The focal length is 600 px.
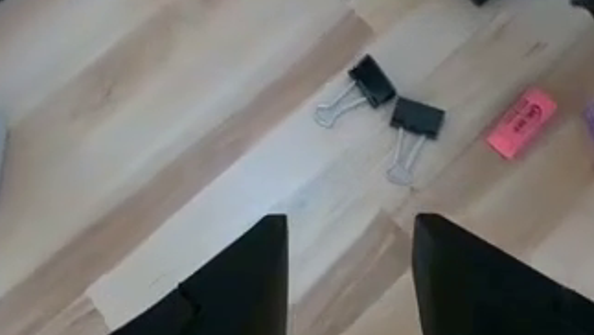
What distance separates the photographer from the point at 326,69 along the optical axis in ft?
1.39

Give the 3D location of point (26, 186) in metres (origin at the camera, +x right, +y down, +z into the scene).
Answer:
(-0.191, 0.013, 0.422)

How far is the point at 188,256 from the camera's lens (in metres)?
0.40

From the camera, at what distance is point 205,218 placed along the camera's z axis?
1.333ft

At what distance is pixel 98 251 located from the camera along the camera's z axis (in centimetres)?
40.7

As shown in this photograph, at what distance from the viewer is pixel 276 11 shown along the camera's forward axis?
0.44 m

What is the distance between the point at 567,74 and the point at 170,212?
11.40 inches

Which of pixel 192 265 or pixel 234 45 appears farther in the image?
pixel 234 45

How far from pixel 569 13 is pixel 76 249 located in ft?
1.25

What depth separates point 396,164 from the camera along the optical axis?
1.323 ft

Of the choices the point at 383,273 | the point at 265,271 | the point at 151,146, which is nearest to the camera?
the point at 265,271

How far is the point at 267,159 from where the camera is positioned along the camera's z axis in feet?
1.35

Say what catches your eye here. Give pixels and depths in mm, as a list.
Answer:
- small pink eraser (517, 122): 400 mm

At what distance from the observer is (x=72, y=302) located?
40.1 cm

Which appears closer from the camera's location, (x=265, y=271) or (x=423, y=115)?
(x=265, y=271)

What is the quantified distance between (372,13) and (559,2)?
0.13 metres

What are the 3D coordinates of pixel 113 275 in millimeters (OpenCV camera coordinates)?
(-123, 72, 403)

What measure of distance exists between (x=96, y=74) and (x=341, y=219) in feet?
0.68
